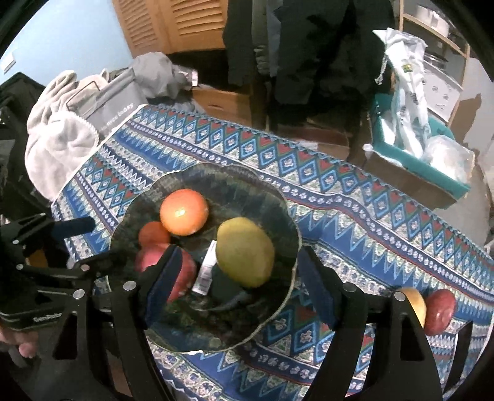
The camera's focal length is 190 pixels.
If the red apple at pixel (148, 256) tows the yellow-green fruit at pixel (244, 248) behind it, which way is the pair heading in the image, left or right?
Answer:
left
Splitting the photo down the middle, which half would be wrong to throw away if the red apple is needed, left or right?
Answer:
left
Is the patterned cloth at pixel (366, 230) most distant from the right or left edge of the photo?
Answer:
left
